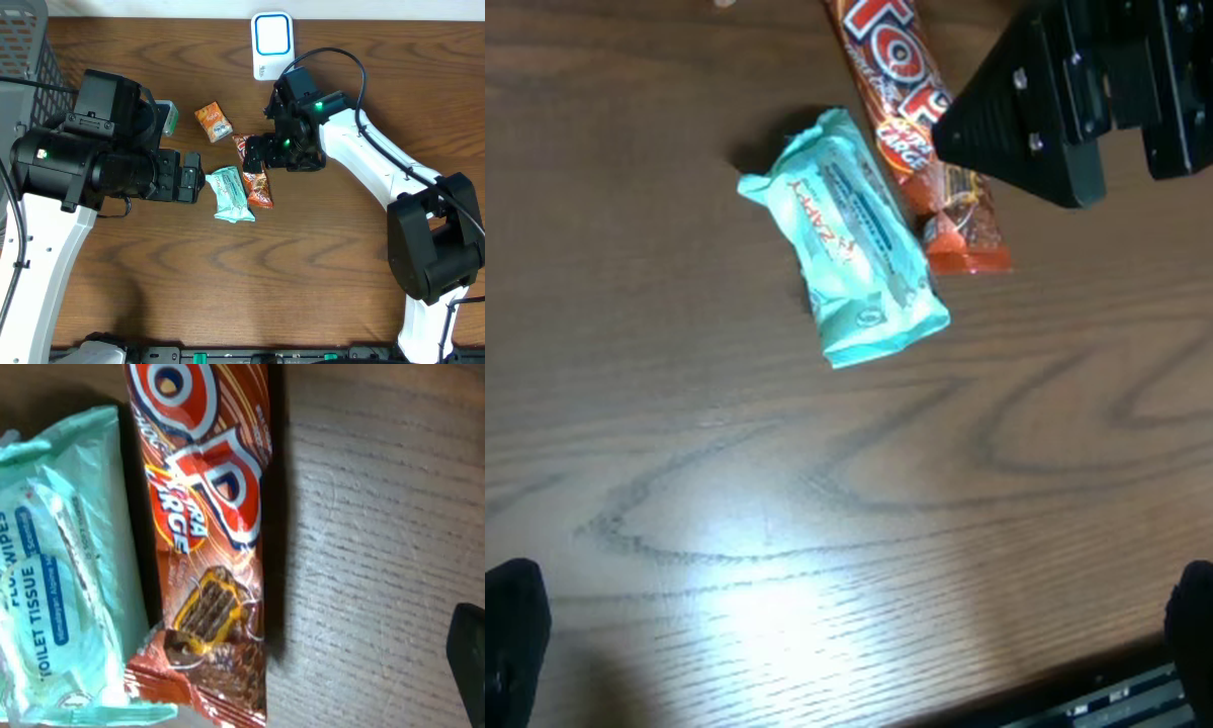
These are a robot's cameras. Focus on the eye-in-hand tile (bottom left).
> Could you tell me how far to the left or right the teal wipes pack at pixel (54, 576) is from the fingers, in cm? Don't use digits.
five centimetres left
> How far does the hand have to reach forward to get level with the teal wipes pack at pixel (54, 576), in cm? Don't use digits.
five centimetres
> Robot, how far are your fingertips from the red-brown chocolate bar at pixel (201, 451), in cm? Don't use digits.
five centimetres
